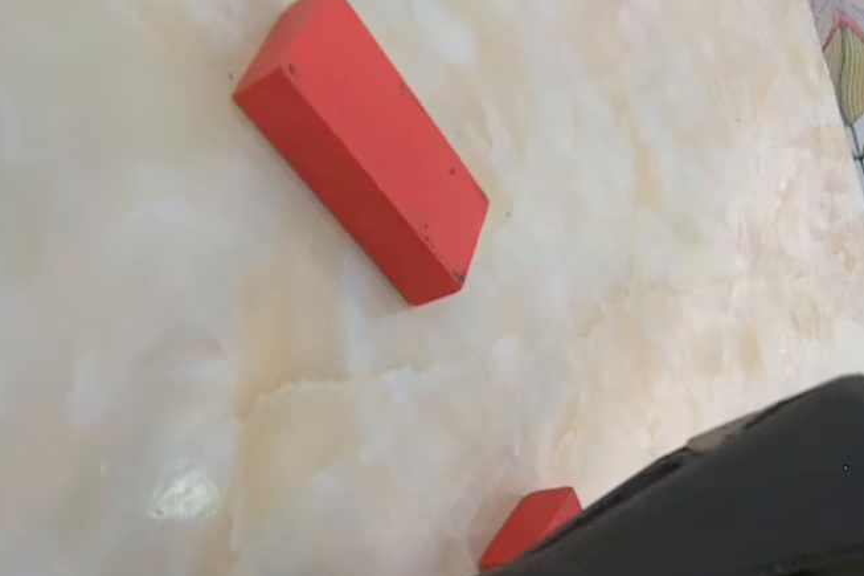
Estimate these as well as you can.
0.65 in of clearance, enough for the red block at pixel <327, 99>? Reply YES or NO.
NO
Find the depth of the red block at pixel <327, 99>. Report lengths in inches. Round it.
Around 7 in.
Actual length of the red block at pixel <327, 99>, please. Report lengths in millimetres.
Roughly 62 mm at its longest.
